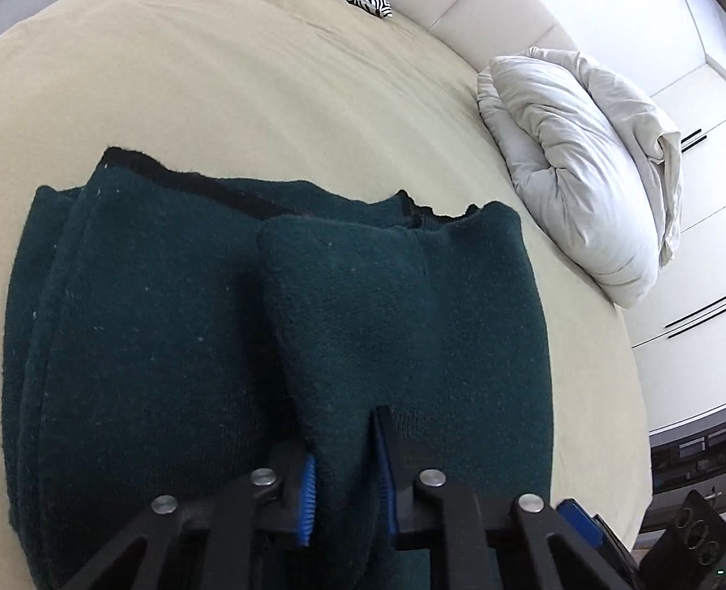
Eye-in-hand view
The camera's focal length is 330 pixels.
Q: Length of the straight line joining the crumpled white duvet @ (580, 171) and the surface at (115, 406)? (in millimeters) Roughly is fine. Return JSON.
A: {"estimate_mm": 637}
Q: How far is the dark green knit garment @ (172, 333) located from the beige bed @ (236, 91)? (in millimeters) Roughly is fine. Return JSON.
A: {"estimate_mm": 198}
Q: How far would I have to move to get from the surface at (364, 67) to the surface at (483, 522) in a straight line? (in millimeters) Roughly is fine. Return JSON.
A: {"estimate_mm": 499}
